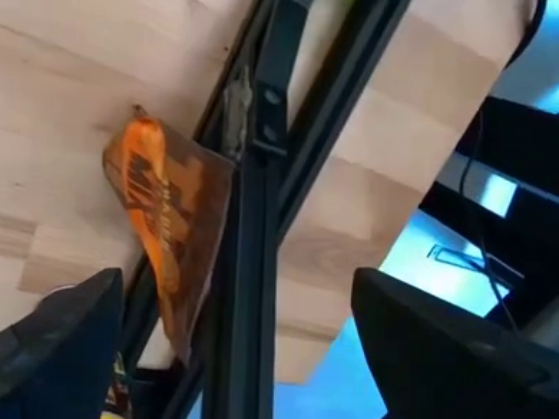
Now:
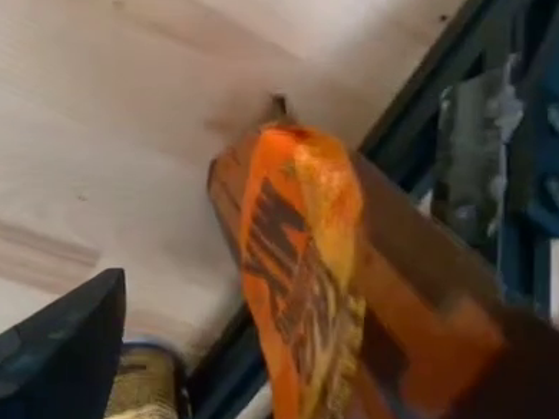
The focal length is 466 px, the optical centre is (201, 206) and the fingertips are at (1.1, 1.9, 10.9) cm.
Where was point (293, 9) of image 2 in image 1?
[135, 54]
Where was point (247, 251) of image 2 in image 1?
[129, 196]
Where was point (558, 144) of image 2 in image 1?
[272, 109]
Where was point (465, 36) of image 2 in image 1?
[235, 58]
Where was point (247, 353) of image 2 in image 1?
[148, 280]
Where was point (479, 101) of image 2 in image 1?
[238, 91]
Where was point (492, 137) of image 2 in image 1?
[242, 110]
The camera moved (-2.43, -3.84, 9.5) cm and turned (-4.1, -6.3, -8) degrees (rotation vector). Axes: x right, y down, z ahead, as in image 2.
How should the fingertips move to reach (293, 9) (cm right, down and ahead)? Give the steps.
In image 1: (135, 54)
Lens distortion: small
Without the rotation = (135, 54) rotated by (4.1, 6.3, 8) degrees = (210, 13)
Parallax in x = 210 - 293 = -83 px
Pixels from centre = 210 - 201 = 9 px
Depth = (focal length * move right - pixels from centre * move ahead) / parallax = (466 * (-2.43) - 9 * 9.5) / (-83) = (-1132.38 - 85.5) / (-83) = -1217.88 / (-83) = 14.7 cm
Right of the camera = (x - centre x) * depth / focal length = (293 - 201) * 14.7 / 466 = 2.9 cm
Down from the camera = (y - centre y) * depth / focal length = (9 - 206) * 14.7 / 466 = -6.2 cm
Offset = (right, down, depth) - fingertips = (2.9, -6.2, 14.7) - (1.1, 1.9, 10.9) = (1.8, -8.1, 3.8) cm
Between the fingers? no
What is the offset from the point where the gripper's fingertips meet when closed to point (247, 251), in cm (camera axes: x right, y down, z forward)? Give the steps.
In image 1: (129, 196)
Lens distortion: small
Without the rotation = (129, 196) rotated by (4.1, 6.3, 8) degrees = (185, 157)
Parallax in y = 157 - 251 = -94 px
Pixels from centre = 157 - 206 = -49 px
Depth = (focal length * move down - pixels from centre * move ahead) / parallax = (466 * (-3.84) - (-49) * 9.5) / (-94) = (-1789.44 - (-465.5)) / (-94) = -1323.94 / (-94) = 14.1 cm
Right of the camera = (x - centre x) * depth / focal length = (247 - 201) * 14.1 / 466 = 1.4 cm
Down from the camera = (y - centre y) * depth / focal length = (251 - 206) * 14.1 / 466 = 1.4 cm
Offset = (right, down, depth) - fingertips = (1.4, 1.4, 14.1) - (1.1, 1.9, 10.9) = (0.3, -0.5, 3.2) cm
Between the fingers? no
